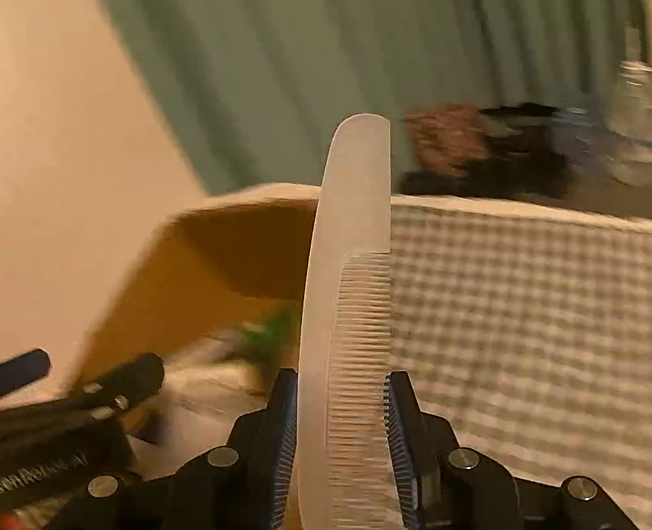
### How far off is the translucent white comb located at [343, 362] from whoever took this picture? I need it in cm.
11.9 cm.

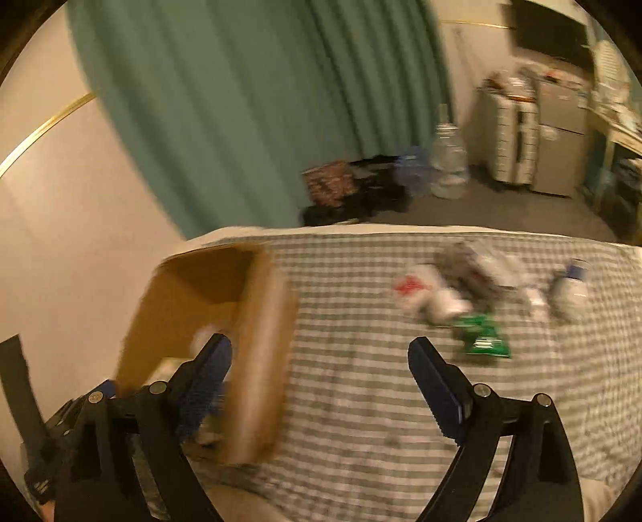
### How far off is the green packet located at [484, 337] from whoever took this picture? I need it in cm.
24.2 cm.

